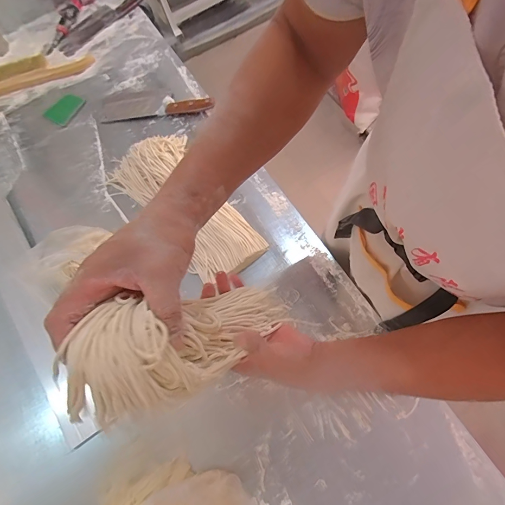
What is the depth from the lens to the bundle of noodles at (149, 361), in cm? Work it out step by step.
Edge pixels: (66, 390), (285, 307)
True size across the view ≈ 24.9 cm
Size in pixels = √((285 − 66)² + (390 − 307)²) = 234 px
Focal length ≈ 330 px
Distance = focal length × true size ÷ size in pixels = 330 × 24.9 ÷ 234 = 35.1 cm
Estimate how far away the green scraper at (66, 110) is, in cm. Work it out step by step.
Edge pixels: (77, 95), (52, 123)
True size across the view ≈ 10.0 cm
Size in pixels = √((77 − 52)² + (123 − 95)²) = 38 px
Distance = focal length × true size ÷ size in pixels = 330 × 10.0 ÷ 38 = 86.8 cm
